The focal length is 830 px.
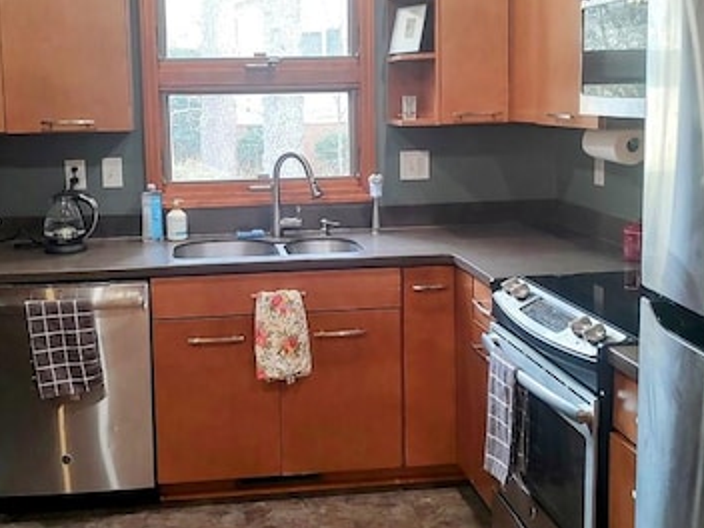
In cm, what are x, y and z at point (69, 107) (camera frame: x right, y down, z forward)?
(-106, -59, 301)

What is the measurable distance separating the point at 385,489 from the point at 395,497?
6 centimetres

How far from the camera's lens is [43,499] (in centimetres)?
300

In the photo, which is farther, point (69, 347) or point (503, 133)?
point (503, 133)

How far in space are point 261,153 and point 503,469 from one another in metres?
1.71

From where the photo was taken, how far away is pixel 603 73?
226 centimetres

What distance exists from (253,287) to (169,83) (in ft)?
3.23

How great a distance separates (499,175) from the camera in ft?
11.8

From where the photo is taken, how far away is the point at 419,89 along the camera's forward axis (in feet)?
11.1

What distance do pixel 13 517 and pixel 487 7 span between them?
2565mm

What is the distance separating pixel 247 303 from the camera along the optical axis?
9.62ft

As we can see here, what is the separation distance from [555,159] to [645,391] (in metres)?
2.25

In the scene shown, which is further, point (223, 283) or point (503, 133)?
point (503, 133)

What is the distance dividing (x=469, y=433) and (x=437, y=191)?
1092mm

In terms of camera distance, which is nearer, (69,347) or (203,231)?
(69,347)

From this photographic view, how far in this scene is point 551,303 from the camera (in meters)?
2.26

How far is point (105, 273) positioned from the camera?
9.25ft

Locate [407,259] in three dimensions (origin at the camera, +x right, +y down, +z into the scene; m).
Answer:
(0.20, -0.02, 2.99)

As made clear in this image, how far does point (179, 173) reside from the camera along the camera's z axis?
3.43 m

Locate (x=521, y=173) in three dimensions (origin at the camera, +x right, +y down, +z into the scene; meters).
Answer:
(0.73, -0.40, 3.61)

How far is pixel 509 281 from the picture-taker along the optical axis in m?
2.51
